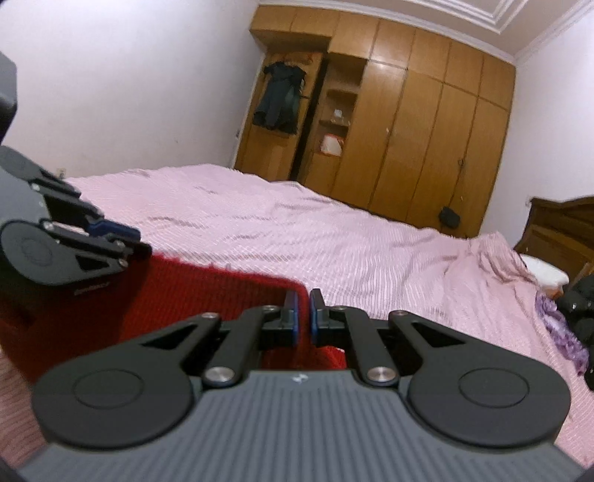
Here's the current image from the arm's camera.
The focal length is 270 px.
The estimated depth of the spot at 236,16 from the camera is 2.34 meters.
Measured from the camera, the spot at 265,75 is 3.22 meters away.
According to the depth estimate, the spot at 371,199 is 2.67 meters from the camera.
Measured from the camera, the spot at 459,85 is 2.21 meters away.
